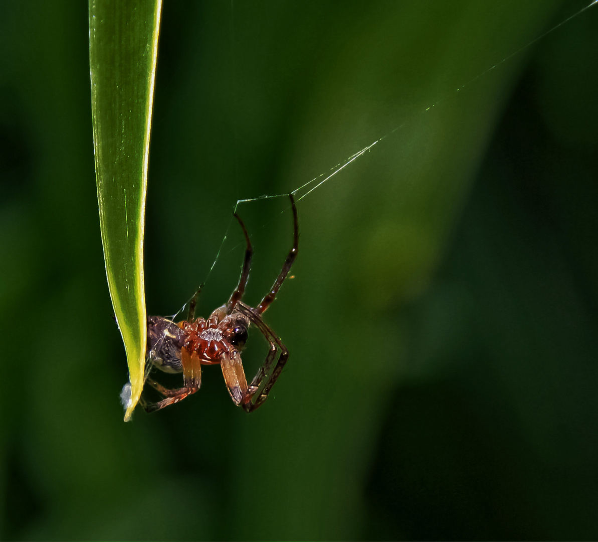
Q: Please determine how far apart the spider at pixel column 219, row 341 and the point at column 50, row 23 are. (Unit: millimeters)
A: 21 millimeters
Q: Please determine how far apart the point at column 274, row 425 and the point at column 594, row 456 are. (Unit: millimeters)
A: 23 millimeters
Q: Where along the depth axis is the spider at pixel column 219, row 341, counting from the camera?
A. 5 millimeters
B. 11 millimeters
C. 44 millimeters
D. 22 millimeters
A: C
Q: Tell me the distance between the camera and the point at column 274, row 425.
A. 63 millimeters
B. 29 millimeters
C. 93 millimeters
D. 42 millimeters
A: D
